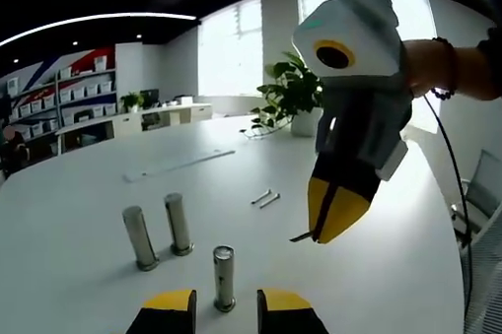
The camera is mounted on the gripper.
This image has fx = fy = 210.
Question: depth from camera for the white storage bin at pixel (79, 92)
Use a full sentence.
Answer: From the viewpoint of this photo, the white storage bin at pixel (79, 92) is 3421 millimetres away.

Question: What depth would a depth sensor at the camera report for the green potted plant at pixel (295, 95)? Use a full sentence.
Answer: The green potted plant at pixel (295, 95) lies at roughly 687 millimetres from the camera.

